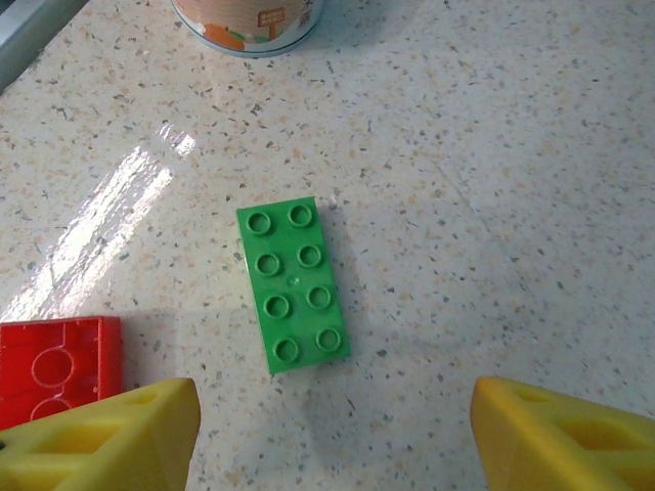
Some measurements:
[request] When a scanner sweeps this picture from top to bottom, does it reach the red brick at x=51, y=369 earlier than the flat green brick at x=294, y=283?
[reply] No
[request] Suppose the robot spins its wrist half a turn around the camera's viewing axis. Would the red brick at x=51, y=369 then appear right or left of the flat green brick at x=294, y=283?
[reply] Right
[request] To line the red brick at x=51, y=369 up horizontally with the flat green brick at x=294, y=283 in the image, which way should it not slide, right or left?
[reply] Left
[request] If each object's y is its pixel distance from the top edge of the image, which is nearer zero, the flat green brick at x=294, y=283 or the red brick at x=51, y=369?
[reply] The flat green brick
